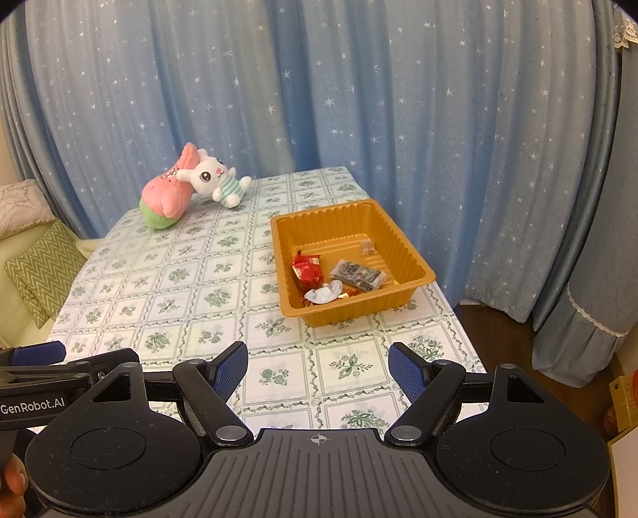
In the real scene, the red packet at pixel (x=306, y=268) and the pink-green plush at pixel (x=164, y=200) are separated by 0.448 m, point to point.
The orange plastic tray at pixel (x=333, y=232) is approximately 0.210 m in width.
